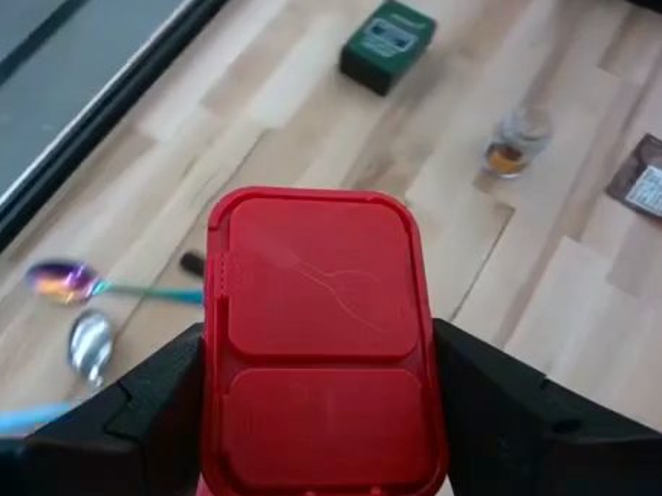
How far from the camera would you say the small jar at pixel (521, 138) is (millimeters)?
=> 369 millimetres
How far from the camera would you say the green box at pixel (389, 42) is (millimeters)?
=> 436 millimetres
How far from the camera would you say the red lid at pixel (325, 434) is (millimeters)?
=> 84 millimetres
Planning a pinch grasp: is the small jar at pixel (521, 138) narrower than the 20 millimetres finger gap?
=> no
